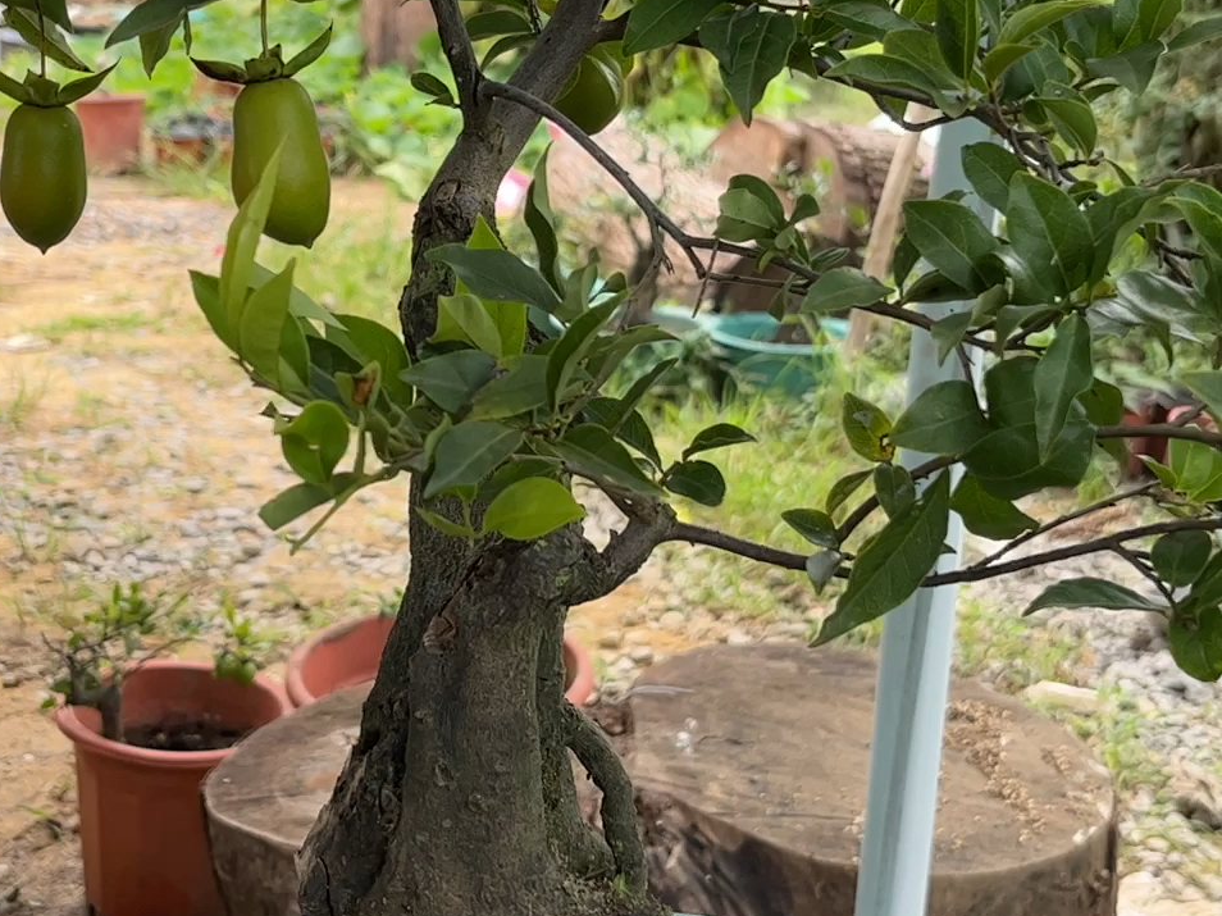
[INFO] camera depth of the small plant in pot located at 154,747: 175.9 cm
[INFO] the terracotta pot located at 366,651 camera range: 177.1 cm
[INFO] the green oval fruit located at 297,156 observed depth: 75.2 cm
